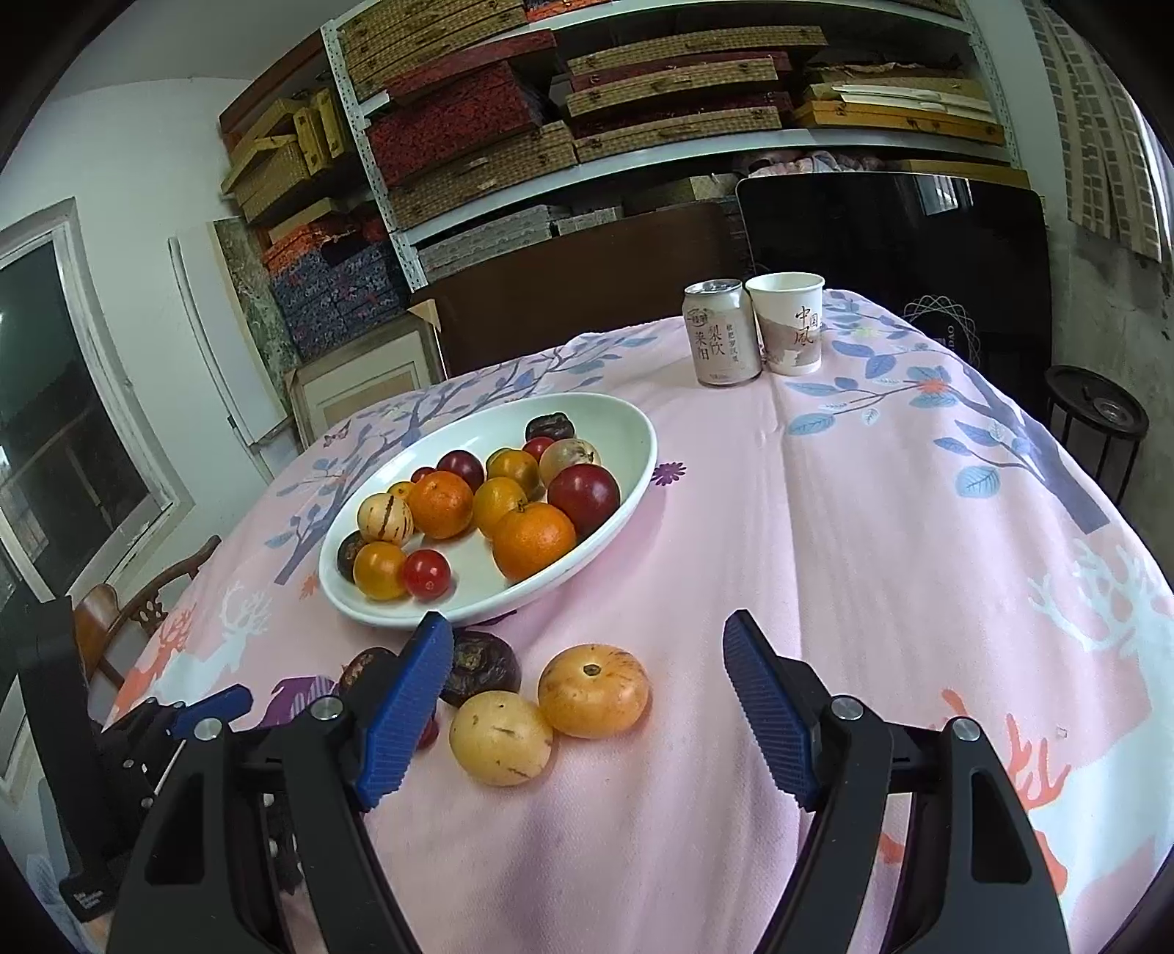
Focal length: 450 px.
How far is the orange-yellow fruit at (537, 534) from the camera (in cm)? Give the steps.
Real span ≈ 4.4 cm
Edges: (494, 558), (568, 517)
Span in the image = √((568 - 494)² + (558 - 517)²) = 85 px
Depth = focal length · real span / span in the image = 450 · 4.4 / 85 = 23.3 cm
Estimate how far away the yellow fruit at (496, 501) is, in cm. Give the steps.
Real span ≈ 3.6 cm
Edges: (474, 523), (516, 483)
Span in the image = √((516 - 474)² + (523 - 483)²) = 58 px
Depth = focal length · real span / span in the image = 450 · 3.6 / 58 = 27.9 cm
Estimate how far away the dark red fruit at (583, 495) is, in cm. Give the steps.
Real span ≈ 3.2 cm
Edges: (565, 512), (609, 473)
Span in the image = √((609 - 565)² + (512 - 473)²) = 59 px
Depth = focal length · real span / span in the image = 450 · 3.2 / 59 = 24.4 cm
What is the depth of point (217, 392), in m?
1.049
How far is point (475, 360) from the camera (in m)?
1.191
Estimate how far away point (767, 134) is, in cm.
77.8
